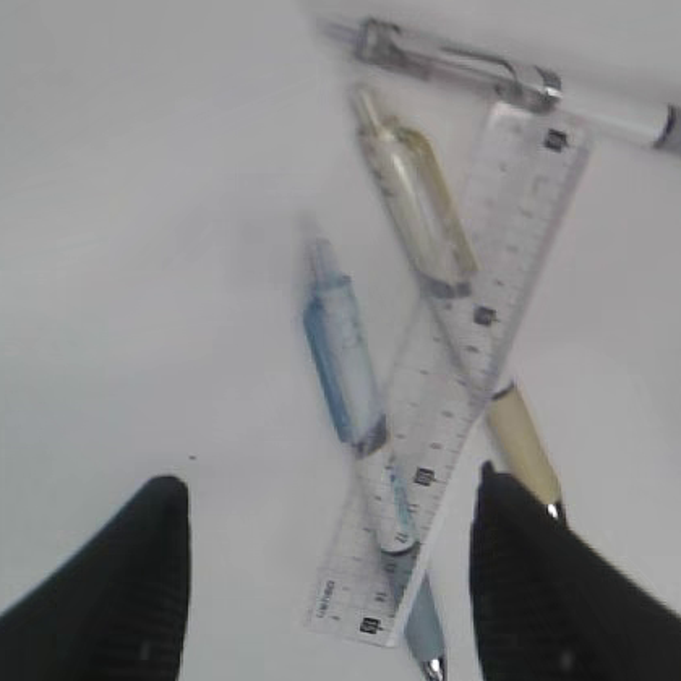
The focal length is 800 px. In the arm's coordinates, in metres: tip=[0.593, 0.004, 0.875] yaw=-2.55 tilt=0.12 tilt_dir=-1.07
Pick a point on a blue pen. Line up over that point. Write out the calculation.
Blue pen: at (344, 359)
Going straight down, the gripper lands at: (322, 342)
Gap right in the picture ≈ 0.006 m
Gap up in the picture ≈ -0.005 m
Picture right, in the arm's axes = (cos(yaw), sin(yaw)) = (cos(-2.55), sin(-2.55)) = (-0.830, -0.558)
Picture up, in the arm's axes = (-sin(yaw), cos(yaw)) = (0.558, -0.830)
Move = gap right · picture right + gap up · picture up = 0.006 · (-0.830, -0.558) + (-0.005) · (0.558, -0.830) = (-0.008, 0.001) m
Goal = tip + move = (0.593, 0.004) + (-0.008, 0.001) = (0.585, 0.005) m
Distance to move = √((-0.008)² + 0.001²) = 0.008 m
Lined up already (within 0.02 m)? 0.008 < 0.02, so yes
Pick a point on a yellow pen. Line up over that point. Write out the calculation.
Yellow pen: at (419, 203)
Going straight down, the gripper lands at: (322, 342)
Gap right in the picture ≈ 0.025 m
Gap up in the picture ≈ 0.039 m
Picture right, in the arm's axes = (cos(yaw), sin(yaw)) = (cos(-2.55), sin(-2.55)) = (-0.830, -0.558)
Picture up, in the arm's axes = (-sin(yaw), cos(yaw)) = (0.558, -0.830)
Move = gap right · picture right + gap up · picture up = 0.025 · (-0.830, -0.558) + 0.039 · (0.558, -0.830) = (0.001, -0.046) m
Goal = tip + move = (0.593, 0.004) + (0.001, -0.046) = (0.594, -0.042) m
Distance to move = √(0.001² + (-0.046)²) = 0.046 m
Lined up already (within 0.02 m)? 0.046 ≥ 0.02, so no
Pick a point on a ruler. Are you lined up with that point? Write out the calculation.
Ruler: at (462, 381)
Going straight down, the gripper lands at: (322, 342)
Gap right in the picture ≈ 0.041 m
Gap up in the picture ≈ -0.013 m
Picture right, in the arm's axes = (cos(yaw), sin(yaw)) = (cos(-2.55), sin(-2.55)) = (-0.830, -0.558)
Picture up, in the arm's axes = (-sin(yaw), cos(yaw)) = (0.558, -0.830)
Move = gap right · picture right + gap up · picture up = 0.041 · (-0.830, -0.558) + (-0.013) · (0.558, -0.830) = (-0.041, -0.012) m
Goal = tip + move = (0.593, 0.004) + (-0.041, -0.012) = (0.552, -0.008) m
Distance to move = √((-0.041)² + (-0.012)²) = 0.043 m
Lined up (within 0.02 m)? 0.043 ≥ 0.02, so no
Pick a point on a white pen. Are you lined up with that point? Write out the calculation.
White pen: at (578, 99)
Going straight down, the gripper lands at: (322, 342)
Gap right in the picture ≈ 0.067 m
Gap up in the picture ≈ 0.065 m
Picture right, in the arm's axes = (cos(yaw), sin(yaw)) = (cos(-2.55), sin(-2.55)) = (-0.830, -0.558)
Picture up, in the arm's axes = (-sin(yaw), cos(yaw)) = (0.558, -0.830)
Move = gap right · picture right + gap up · picture up = 0.067 · (-0.830, -0.558) + 0.065 · (0.558, -0.830) = (-0.019, -0.091) m
Goal = tip + move = (0.593, 0.004) + (-0.019, -0.091) = (0.574, -0.087) m
Distance to move = √((-0.019)² + (-0.091)²) = 0.093 m
Lined up (within 0.02 m)? 0.093 ≥ 0.02, so no
